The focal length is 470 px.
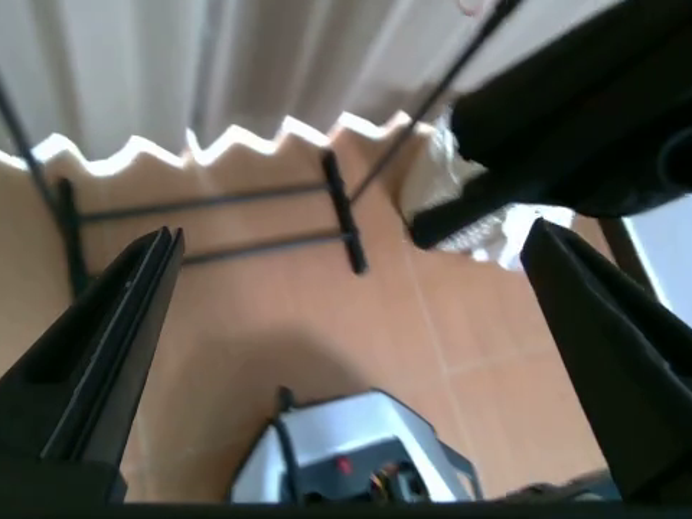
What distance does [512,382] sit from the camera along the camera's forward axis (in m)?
1.454

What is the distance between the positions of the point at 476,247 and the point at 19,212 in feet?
4.129

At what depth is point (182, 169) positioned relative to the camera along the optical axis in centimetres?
133.8

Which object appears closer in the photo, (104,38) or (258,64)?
(104,38)

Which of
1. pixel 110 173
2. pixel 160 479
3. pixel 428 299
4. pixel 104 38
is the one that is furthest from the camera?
pixel 428 299

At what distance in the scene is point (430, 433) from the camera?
3.499 ft

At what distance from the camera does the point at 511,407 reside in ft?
4.668

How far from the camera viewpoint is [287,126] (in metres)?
1.487

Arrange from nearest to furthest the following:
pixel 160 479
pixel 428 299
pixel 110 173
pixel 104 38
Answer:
pixel 104 38
pixel 160 479
pixel 110 173
pixel 428 299

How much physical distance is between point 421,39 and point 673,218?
1.042 meters

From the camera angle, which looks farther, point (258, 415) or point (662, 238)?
point (662, 238)

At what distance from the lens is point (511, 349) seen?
1494mm

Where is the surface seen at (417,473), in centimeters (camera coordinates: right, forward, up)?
(15.4, 103.0, -46.3)

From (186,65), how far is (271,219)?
1.645 feet

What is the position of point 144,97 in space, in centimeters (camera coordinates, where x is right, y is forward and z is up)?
(-48.4, 110.9, 39.2)

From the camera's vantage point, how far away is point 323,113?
54.58 inches

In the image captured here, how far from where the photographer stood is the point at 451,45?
124.8cm

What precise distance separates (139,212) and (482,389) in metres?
1.099

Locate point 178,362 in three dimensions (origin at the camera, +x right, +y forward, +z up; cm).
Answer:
(-41.8, 115.7, -25.7)

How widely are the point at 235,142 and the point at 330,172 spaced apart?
305 mm

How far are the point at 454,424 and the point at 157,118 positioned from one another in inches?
45.26

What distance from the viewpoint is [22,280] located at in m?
1.103

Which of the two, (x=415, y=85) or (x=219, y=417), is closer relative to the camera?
(x=219, y=417)
